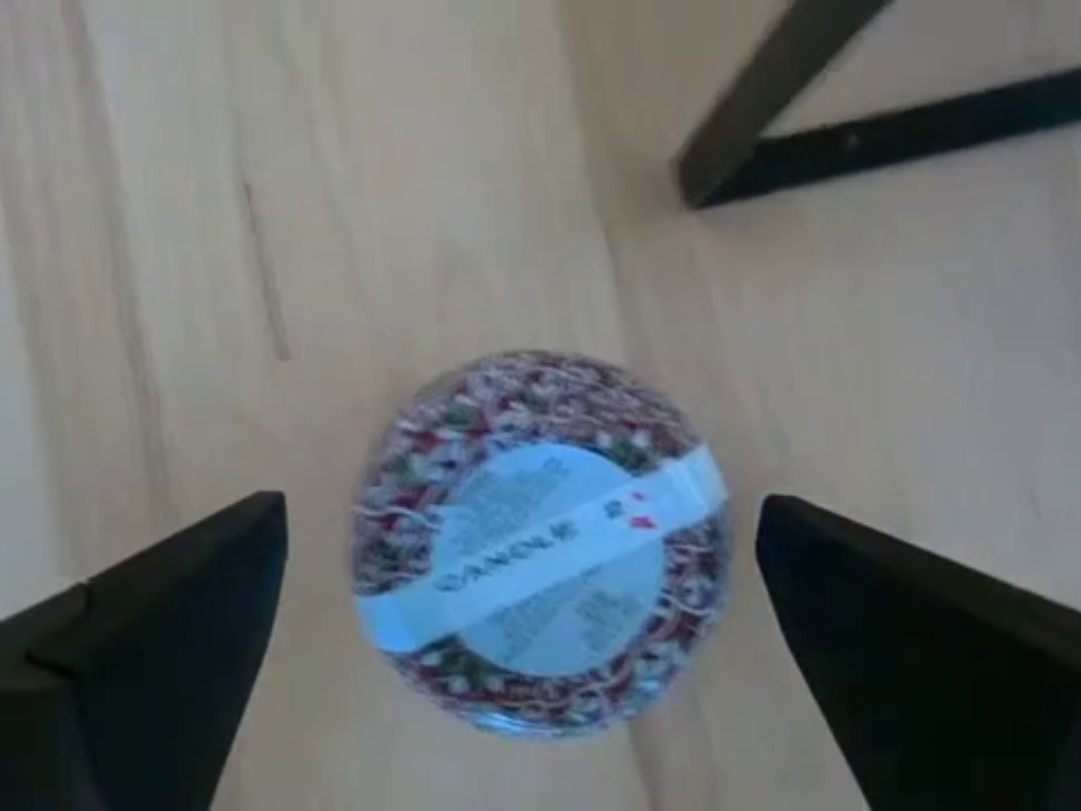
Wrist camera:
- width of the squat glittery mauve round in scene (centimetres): 5.6
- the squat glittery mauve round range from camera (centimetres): 10.8
